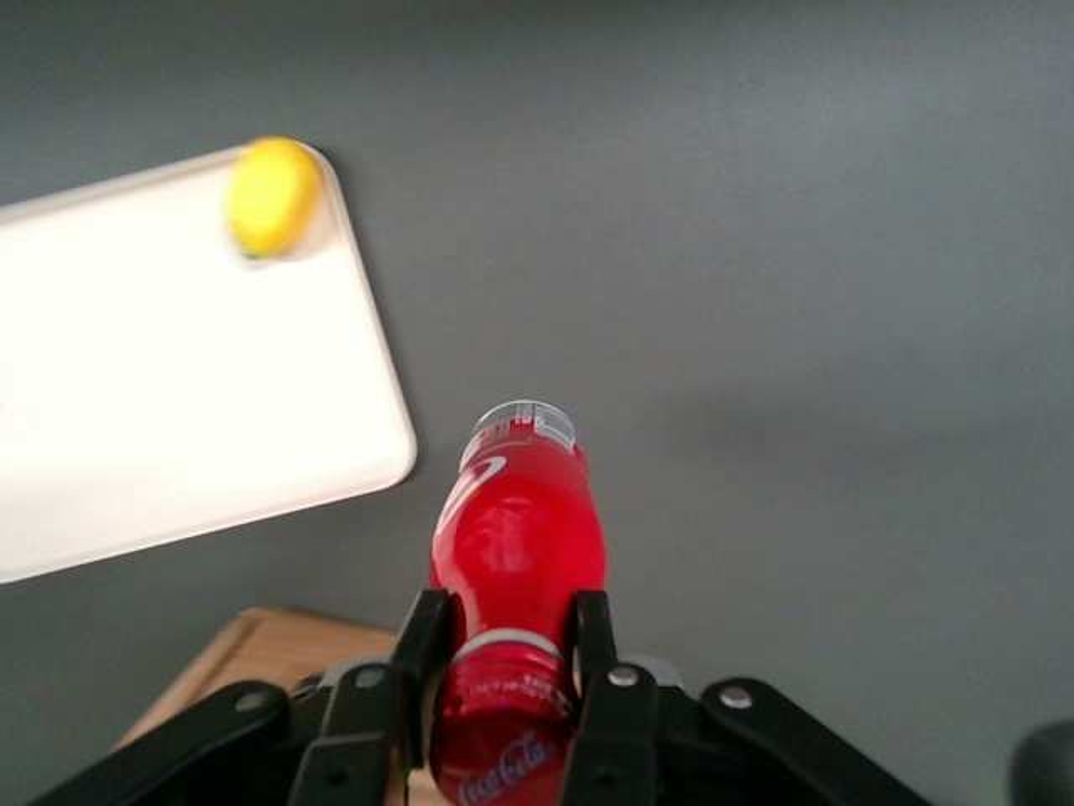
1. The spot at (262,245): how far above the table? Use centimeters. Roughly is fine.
It's 5 cm up.
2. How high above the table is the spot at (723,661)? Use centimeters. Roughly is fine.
It's 0 cm up.
